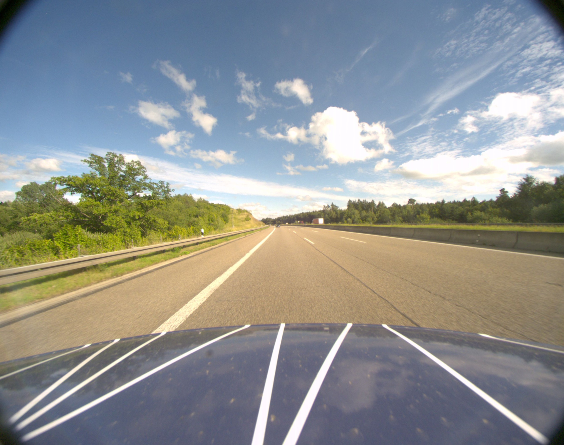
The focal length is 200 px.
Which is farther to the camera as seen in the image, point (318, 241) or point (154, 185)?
point (154, 185)

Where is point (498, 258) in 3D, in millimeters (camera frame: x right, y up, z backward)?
(8473, -1313, -7786)

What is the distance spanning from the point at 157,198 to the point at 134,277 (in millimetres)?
42938

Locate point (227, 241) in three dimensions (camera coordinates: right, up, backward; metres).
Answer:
(-5.18, -1.56, -18.25)

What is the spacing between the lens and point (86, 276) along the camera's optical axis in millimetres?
5911

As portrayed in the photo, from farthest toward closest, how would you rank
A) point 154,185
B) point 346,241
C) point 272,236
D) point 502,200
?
point 502,200, point 154,185, point 272,236, point 346,241

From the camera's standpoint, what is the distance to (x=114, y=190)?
29956 millimetres

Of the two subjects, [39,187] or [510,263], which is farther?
[39,187]

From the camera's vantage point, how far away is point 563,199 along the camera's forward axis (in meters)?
46.1

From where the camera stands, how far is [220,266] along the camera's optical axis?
8.02 metres

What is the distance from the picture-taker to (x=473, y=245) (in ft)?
35.9

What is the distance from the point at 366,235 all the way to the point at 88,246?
2432 cm

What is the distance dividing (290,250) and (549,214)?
2721 inches

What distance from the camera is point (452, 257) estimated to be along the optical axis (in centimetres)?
820

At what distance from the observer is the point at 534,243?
8420 millimetres

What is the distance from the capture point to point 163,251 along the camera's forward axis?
926cm

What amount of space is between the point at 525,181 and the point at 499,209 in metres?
20.4

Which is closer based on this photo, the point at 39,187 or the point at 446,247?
the point at 446,247

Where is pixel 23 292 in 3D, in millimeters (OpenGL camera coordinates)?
(-6050, -1585, -4608)

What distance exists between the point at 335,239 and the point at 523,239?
10.9 meters

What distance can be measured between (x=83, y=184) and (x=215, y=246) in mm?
28438

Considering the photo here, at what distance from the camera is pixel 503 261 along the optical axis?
7197 millimetres

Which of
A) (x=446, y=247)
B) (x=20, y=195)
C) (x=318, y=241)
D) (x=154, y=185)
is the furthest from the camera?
(x=20, y=195)
